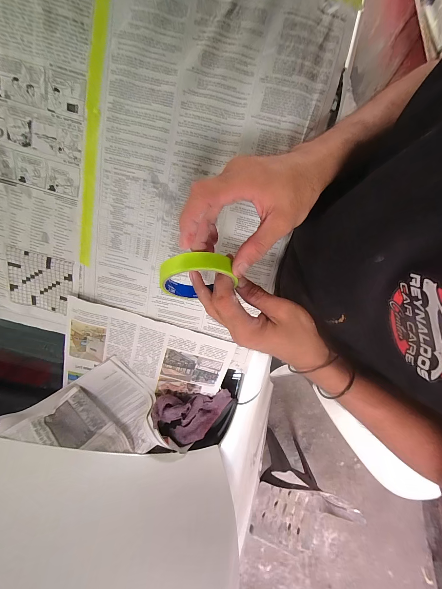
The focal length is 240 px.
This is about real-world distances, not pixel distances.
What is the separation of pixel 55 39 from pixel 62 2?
4.0 centimetres

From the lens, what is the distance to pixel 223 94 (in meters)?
0.318

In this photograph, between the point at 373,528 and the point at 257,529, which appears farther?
the point at 373,528

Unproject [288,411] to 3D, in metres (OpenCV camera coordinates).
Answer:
(0.509, 0.877, 1.761)

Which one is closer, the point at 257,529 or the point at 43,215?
the point at 43,215

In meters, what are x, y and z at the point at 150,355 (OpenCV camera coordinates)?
(-0.136, 0.118, 0.453)

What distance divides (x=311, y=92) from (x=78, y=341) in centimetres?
53.7

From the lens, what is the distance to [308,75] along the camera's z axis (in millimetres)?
303

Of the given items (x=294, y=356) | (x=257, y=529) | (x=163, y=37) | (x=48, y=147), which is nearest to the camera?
(x=294, y=356)

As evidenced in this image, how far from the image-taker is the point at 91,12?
0.291m

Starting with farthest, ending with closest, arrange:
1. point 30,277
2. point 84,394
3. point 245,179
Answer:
point 84,394, point 30,277, point 245,179

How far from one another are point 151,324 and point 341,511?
140.3cm

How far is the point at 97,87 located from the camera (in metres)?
0.316

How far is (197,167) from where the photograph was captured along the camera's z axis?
34.4 centimetres

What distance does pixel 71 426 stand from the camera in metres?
0.466

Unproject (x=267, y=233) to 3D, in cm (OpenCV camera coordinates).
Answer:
(4.5, -5.9, 22.7)

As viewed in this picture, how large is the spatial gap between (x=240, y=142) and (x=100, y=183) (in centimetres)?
21.5

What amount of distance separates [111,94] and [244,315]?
1.142ft

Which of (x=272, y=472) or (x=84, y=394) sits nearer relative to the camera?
(x=84, y=394)

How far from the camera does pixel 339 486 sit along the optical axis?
5.287ft

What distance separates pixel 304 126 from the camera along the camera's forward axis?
1.043 ft

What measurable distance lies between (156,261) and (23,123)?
0.257 meters

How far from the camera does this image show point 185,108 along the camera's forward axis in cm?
32.4
